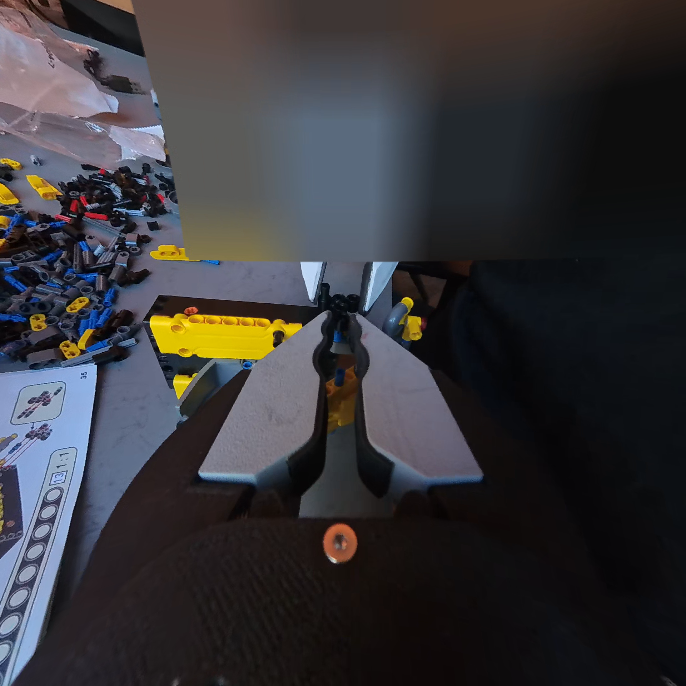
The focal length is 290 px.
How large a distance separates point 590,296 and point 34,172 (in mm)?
477

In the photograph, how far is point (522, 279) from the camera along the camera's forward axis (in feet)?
0.752

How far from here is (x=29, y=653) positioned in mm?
105

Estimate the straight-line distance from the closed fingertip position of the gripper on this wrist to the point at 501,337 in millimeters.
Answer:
163

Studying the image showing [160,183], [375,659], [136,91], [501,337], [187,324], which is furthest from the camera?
[136,91]

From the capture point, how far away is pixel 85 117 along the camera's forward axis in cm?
34.0

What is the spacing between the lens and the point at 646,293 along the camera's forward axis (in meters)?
0.158

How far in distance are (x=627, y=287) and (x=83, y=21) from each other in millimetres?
930

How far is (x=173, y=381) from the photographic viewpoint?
16.9cm

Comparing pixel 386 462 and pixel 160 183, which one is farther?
pixel 160 183

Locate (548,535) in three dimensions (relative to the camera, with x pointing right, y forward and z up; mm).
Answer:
(39, 54, -36)

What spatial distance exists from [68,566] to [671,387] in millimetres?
303

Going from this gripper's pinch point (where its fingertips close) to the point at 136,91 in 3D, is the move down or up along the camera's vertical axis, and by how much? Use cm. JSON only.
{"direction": "up", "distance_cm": 34.8}

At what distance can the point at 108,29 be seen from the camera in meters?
0.516

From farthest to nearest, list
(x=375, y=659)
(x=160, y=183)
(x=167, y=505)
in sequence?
1. (x=160, y=183)
2. (x=167, y=505)
3. (x=375, y=659)

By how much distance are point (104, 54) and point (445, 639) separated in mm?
782

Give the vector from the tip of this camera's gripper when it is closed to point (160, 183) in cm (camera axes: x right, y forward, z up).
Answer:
(-19.6, 15.7, 15.7)

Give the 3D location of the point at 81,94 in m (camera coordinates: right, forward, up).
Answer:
(-0.294, 0.324, 0.280)

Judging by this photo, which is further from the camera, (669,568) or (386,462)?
(669,568)

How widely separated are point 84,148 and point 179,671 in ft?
1.356

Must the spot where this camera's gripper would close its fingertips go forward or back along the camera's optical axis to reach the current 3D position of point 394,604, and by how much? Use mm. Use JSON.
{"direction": "back", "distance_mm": 109}

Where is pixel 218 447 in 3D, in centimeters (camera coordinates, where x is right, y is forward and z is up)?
(-3.1, 7.0, -2.5)

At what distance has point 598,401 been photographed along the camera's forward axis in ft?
0.578

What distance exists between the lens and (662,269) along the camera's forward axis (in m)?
0.153

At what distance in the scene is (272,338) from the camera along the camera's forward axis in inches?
5.81

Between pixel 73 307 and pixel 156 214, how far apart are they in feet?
0.420

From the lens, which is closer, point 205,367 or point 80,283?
point 205,367
